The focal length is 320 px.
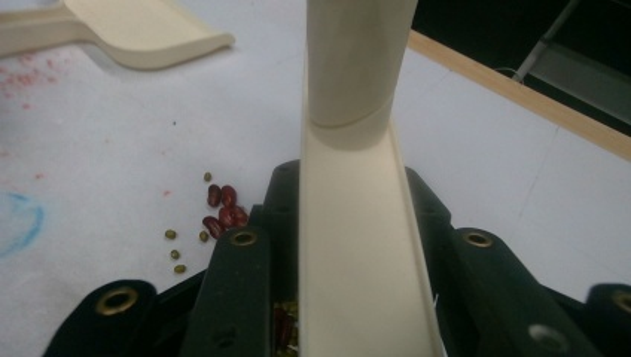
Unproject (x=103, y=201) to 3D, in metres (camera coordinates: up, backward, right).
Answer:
(-0.013, -0.183, -0.120)

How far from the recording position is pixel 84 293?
150 millimetres

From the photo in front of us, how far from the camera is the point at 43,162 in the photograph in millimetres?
193

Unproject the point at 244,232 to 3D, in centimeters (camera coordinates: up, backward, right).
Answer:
(-1.3, -7.5, -1.6)

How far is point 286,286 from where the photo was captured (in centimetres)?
7.5

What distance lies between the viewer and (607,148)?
33.2cm

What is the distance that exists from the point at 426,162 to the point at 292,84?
134 mm

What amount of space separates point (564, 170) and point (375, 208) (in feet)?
0.913

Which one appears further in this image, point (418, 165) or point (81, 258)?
point (418, 165)

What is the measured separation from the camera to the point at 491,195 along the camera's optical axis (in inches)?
9.43

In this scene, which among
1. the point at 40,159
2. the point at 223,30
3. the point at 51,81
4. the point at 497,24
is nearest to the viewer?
the point at 40,159

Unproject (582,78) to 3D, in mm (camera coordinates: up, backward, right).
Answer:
(411, -1317, 1098)

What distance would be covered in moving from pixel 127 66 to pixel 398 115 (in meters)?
0.230

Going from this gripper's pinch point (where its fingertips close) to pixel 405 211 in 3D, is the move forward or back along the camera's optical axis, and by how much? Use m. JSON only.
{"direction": "back", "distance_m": 0.031}

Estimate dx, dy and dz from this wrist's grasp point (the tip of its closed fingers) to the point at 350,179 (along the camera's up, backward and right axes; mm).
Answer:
(6, 24, 1)

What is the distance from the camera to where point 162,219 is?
18.2 cm

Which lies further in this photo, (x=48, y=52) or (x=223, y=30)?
(x=223, y=30)

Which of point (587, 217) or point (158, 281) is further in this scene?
point (587, 217)

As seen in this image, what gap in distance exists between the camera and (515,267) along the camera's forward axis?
6.3 centimetres

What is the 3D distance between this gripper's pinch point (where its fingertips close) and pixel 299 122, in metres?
0.153

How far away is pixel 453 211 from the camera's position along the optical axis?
223mm

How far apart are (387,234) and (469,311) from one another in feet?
0.077

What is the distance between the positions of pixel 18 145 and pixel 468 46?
5.868ft

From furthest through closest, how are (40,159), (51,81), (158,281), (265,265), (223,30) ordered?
(223,30) > (51,81) > (40,159) > (158,281) > (265,265)

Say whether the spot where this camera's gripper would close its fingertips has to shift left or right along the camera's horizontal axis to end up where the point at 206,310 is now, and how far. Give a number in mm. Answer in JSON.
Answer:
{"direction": "left", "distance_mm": 27}

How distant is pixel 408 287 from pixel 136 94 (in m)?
0.252

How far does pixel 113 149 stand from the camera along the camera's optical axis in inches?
8.19
